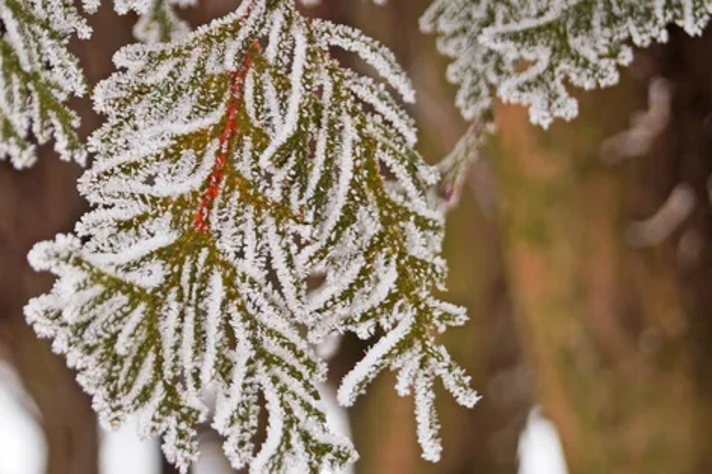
[request] Distance from the red stem at pixel 224,142 to pixel 600,40? A rough figure will do. Reply in plain English.
[reply] About 12 cm apart.
[request] From where this photo was taken, how far away is pixel 123,269? A rough figure will do. Reply in plain English.
[reply] Roughly 32 cm.
[request] Can you tell how far the red stem is from the camera? A rough figure will do. Reply in plain English.
[reply] 33 cm or so.
[request] does pixel 600,40 exceed 20 cm in distance from the camera
Answer yes or no.
[reply] Yes.
[request] At what distance from the camera does pixel 241,307 appear? A rough figure will do. Reply in plain English.
[reply] Depth: 33 cm.
[request] Estimate depth: pixel 186,273. A rough figure will do. Reply in plain English.
[reply] It's about 33 cm away.
